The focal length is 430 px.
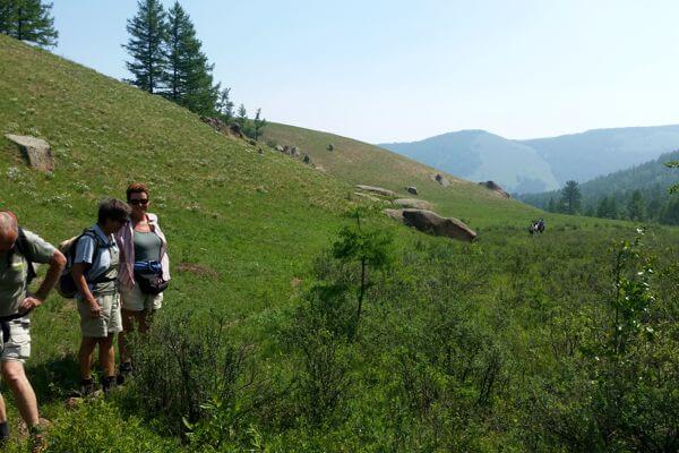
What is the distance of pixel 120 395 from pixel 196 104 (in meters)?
53.3

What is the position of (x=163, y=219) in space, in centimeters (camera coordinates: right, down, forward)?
(-721, -30, 1755)

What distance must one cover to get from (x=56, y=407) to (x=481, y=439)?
5.24 m

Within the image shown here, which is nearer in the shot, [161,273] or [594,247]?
[161,273]

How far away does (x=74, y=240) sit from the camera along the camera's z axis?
548 cm

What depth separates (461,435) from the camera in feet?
17.3

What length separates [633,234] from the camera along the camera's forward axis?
112ft

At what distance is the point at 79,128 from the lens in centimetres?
2433

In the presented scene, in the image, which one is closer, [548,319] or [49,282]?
[49,282]

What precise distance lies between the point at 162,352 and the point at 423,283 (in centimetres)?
963

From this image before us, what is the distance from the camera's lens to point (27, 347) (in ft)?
14.9

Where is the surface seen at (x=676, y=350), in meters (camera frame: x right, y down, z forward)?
(4.03, 1.48, 5.13)

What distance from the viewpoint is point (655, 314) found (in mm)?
8836

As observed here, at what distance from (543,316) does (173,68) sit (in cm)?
5245

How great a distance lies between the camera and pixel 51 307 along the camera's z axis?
8.48m

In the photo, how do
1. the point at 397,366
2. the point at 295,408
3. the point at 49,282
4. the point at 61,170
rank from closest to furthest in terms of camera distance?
the point at 49,282
the point at 295,408
the point at 397,366
the point at 61,170

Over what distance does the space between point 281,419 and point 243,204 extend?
1911 cm

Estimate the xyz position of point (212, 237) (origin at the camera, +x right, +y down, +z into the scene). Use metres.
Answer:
(-5.11, 0.43, 17.17)

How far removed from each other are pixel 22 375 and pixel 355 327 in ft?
20.5

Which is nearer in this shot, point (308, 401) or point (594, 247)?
point (308, 401)

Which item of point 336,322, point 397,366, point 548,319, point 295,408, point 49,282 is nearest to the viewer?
point 49,282

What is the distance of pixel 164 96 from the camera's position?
2080 inches

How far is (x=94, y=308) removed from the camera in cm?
527
